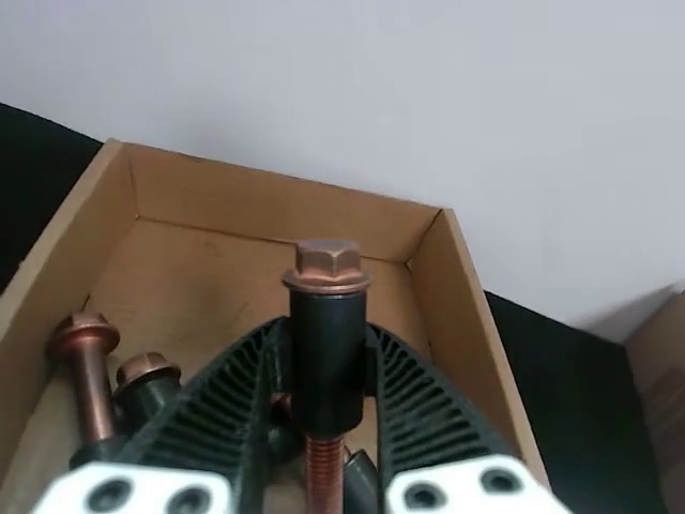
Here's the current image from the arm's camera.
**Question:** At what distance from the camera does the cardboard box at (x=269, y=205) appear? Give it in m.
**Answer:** Somewhere near 0.220 m.

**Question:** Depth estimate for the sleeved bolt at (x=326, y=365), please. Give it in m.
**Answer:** Depth: 0.118 m.

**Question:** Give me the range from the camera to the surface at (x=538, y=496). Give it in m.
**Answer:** Its depth is about 0.073 m.

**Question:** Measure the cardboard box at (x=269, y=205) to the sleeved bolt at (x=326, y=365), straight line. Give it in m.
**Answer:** Straight line: 0.119 m.

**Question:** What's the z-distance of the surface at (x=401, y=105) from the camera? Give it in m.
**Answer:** 0.206 m.

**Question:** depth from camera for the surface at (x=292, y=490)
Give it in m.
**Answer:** Somewhere near 0.153 m.

